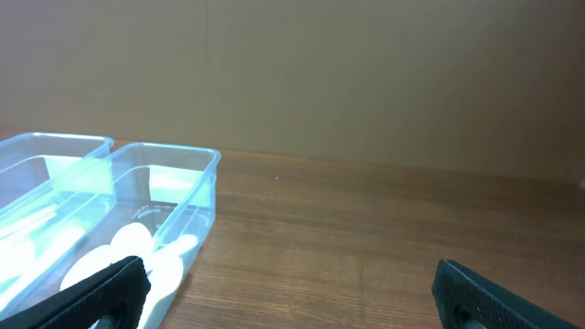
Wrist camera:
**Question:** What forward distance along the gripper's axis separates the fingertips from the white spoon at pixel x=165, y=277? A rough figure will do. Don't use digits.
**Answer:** Six inches

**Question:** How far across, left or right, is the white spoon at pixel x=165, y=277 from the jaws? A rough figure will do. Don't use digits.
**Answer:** Left by five inches

